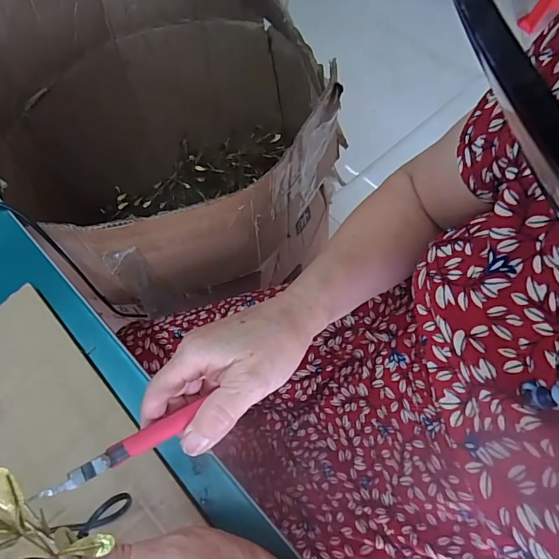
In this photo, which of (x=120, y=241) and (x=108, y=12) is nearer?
(x=120, y=241)

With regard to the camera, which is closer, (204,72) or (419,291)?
(419,291)

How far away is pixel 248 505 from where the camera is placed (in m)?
0.332

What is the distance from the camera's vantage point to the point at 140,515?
0.319 m

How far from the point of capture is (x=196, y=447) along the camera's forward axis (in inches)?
9.69

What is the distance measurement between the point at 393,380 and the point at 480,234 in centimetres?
19.7

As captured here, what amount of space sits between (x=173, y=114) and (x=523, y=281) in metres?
1.078

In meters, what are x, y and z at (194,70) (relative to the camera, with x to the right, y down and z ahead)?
(-0.218, -0.531, 1.043)

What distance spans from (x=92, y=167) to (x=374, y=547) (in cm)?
106.1

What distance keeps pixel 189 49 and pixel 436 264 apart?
954 millimetres

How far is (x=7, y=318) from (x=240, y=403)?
0.918 ft

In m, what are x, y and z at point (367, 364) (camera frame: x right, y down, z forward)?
(0.090, 0.088, 0.451)

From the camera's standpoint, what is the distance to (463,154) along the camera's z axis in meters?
0.299

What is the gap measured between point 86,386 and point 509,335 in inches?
12.81

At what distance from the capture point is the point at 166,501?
12.76 inches

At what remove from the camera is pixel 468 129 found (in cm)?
29.3

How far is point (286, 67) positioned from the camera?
91.9 cm

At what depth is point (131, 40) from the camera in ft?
3.210

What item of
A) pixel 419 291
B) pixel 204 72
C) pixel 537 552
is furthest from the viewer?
pixel 204 72

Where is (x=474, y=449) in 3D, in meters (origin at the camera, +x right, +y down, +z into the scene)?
(0.117, 0.103, 0.271)

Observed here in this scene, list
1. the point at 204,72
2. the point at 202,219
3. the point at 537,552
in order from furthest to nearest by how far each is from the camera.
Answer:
the point at 204,72 → the point at 202,219 → the point at 537,552

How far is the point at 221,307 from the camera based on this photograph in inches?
21.57

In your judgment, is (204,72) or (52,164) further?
(204,72)
